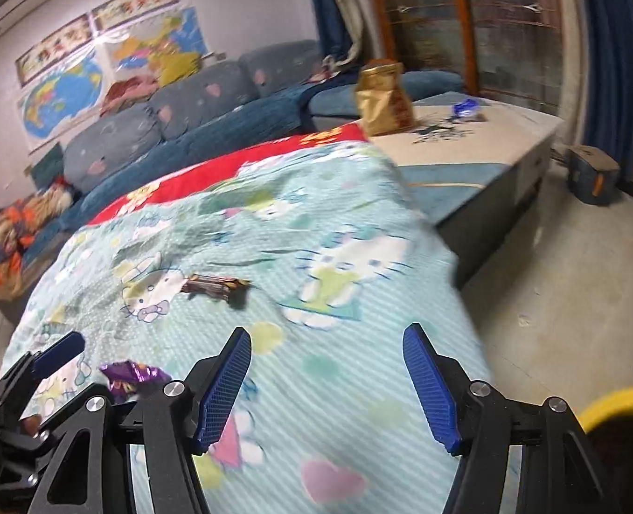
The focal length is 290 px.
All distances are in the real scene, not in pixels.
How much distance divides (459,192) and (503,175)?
0.198 m

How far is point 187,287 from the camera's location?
27.7cm

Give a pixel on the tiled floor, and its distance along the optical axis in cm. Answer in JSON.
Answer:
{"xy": [557, 294], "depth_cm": 73.0}

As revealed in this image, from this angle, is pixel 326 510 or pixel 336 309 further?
pixel 336 309

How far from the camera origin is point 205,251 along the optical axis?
323mm

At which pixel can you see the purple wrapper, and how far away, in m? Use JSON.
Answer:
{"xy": [130, 376], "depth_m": 0.187}

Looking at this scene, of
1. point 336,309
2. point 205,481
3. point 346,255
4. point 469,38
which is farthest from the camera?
point 469,38

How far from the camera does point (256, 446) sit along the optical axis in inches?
5.95

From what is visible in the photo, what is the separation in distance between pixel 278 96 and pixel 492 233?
199.4 centimetres

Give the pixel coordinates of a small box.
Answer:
(594, 175)

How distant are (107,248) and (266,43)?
3.102m

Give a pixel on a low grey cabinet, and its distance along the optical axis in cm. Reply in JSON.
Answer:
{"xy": [477, 154], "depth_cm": 68.7}

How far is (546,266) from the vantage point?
828mm

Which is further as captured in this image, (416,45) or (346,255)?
(416,45)

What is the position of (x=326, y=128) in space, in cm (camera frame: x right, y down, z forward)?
(6.5, -89.3, 186.9)

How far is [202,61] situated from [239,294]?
3024mm

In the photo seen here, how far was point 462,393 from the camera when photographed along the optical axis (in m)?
0.070

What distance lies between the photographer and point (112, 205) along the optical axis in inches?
26.99

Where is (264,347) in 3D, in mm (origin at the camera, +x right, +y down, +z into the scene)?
(-40, 69, 211)

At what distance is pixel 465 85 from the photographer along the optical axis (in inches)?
69.54

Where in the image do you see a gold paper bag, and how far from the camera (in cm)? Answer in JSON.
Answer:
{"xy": [382, 100], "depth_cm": 83.3}

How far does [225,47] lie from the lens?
228.6 centimetres

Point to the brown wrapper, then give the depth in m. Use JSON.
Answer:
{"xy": [212, 287], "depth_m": 0.260}
